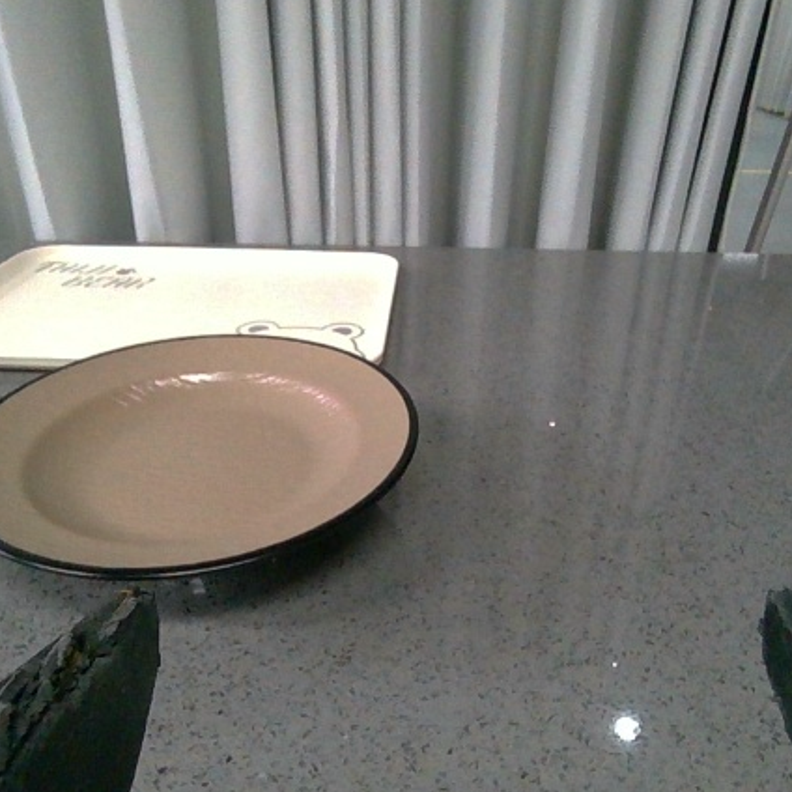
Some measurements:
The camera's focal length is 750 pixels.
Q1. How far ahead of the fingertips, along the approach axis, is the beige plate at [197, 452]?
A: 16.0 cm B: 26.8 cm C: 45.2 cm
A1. B

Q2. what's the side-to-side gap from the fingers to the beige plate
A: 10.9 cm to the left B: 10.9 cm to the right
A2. A

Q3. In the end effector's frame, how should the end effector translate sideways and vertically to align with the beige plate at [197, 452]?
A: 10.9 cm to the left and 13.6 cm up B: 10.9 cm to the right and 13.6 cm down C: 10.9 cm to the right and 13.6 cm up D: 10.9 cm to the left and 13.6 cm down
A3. D

